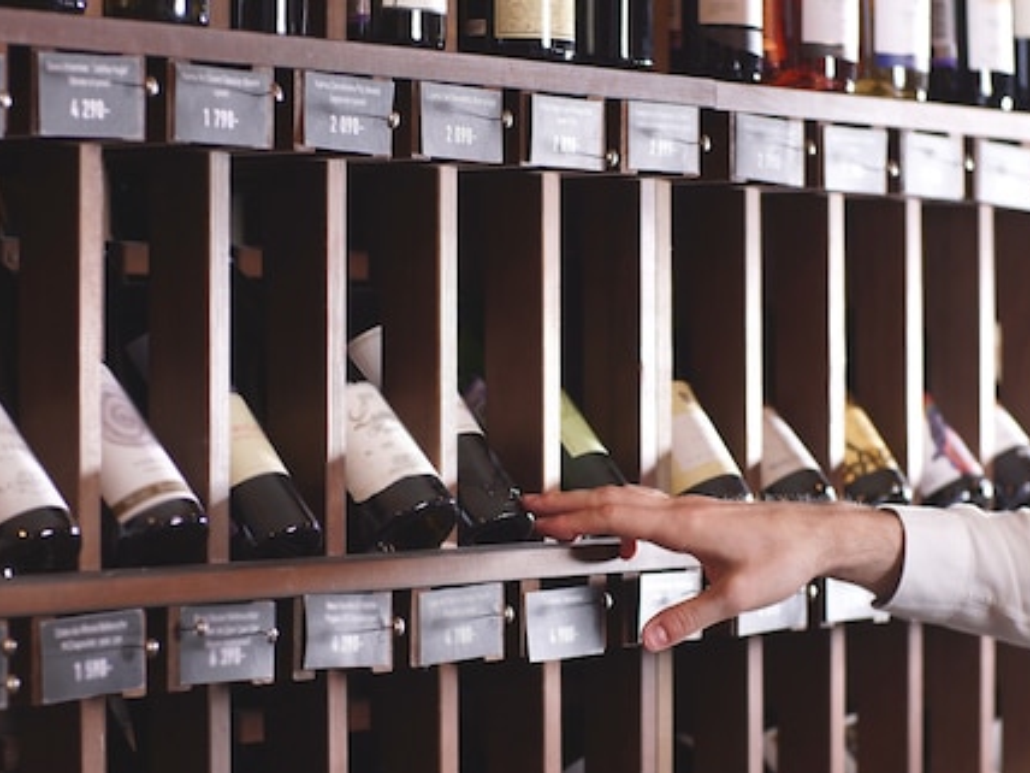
Estimate the true distance between point (229,632) and the bottle label at (133,456).
(A) 0.14 m (B) 0.30 m
Answer: A
need distance point (672,121) to point (73,280)
(A) 0.30 m (B) 0.53 m (C) 0.93 m (D) 0.17 m
Answer: B
Give me the range from the camera to the bottle label at (133,456).
(A) 2.18 m (B) 1.32 m (C) 3.59 m (D) 5.90 m
Answer: A
Depth estimate for point (229,632), please.
(A) 6.18 m (B) 10.42 m (C) 3.67 m (D) 2.18 m
Answer: D
Point (73,280) is how far from the camera?
(A) 2.14 m (B) 1.26 m
Answer: A
Point (600,576) is how far from the camera?
(A) 2.41 m (B) 5.08 m
Answer: A
Quick one: depth of point (672,121)?
(A) 2.43 m (B) 1.22 m (C) 4.82 m (D) 9.57 m
Answer: A
